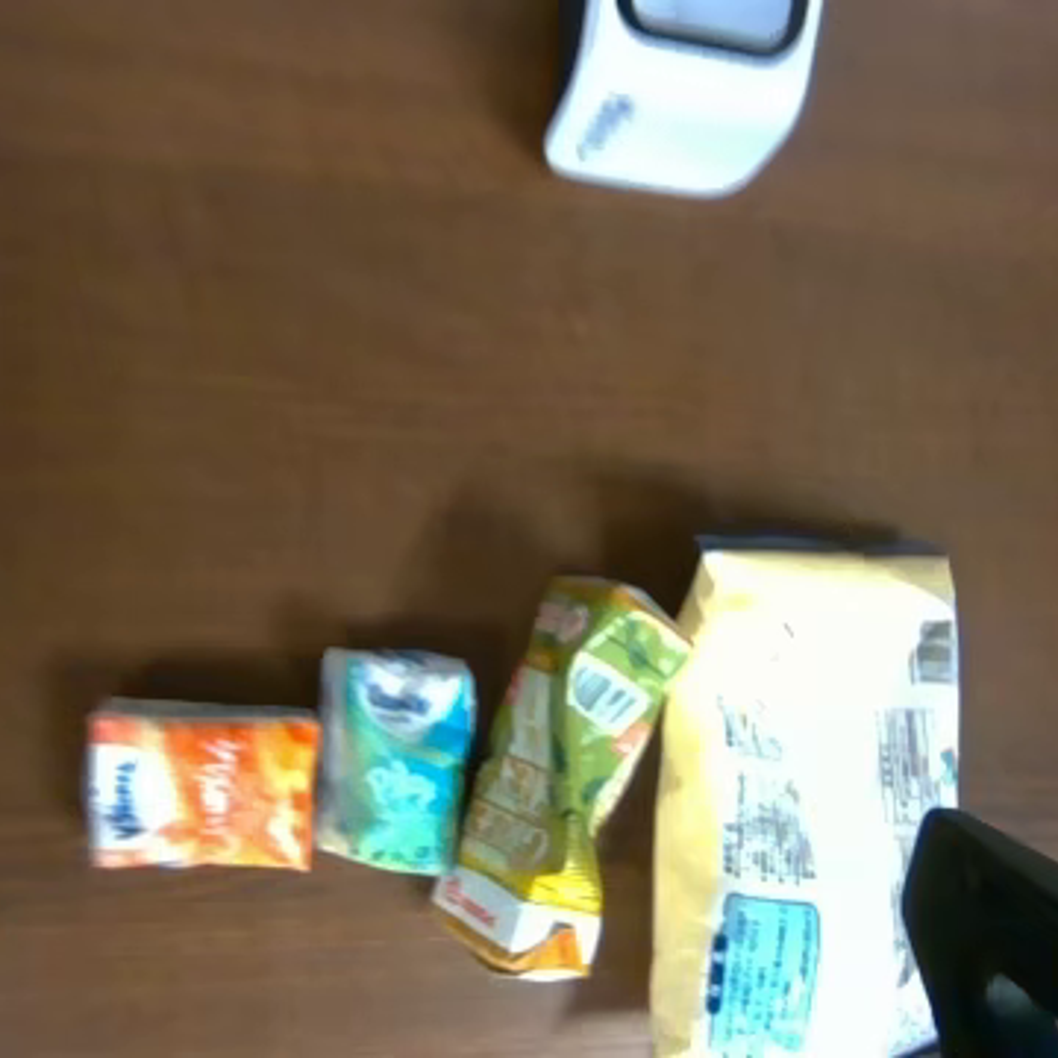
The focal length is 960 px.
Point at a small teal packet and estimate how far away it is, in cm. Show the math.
Position in the image: (398, 692)
Endpoints: (390, 867), (400, 652)
Size in the image = √((400 - 390)² + (867 - 652)²) = 215 px
Actual size ≈ 7.3 cm
Depth = focal length · actual size / size in the image = 960 · 7.3 / 215 = 32.6 cm
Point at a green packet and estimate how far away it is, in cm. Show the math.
Position in the image: (606, 650)
Endpoints: (499, 972), (619, 587)
Size in the image = √((619 - 499)² + (972 - 587)²) = 403 px
Actual size ≈ 13.2 cm
Depth = focal length · actual size / size in the image = 960 · 13.2 / 403 = 31.4 cm
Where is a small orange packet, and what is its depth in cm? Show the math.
Position in the image: (201, 768)
Endpoints: (88, 782), (309, 786)
Size in the image = √((309 - 88)² + (786 - 782)²) = 221 px
Actual size ≈ 7.2 cm
Depth = focal length · actual size / size in the image = 960 · 7.2 / 221 = 31.3 cm
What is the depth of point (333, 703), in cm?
32.9
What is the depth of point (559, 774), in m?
0.320
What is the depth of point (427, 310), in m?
0.381
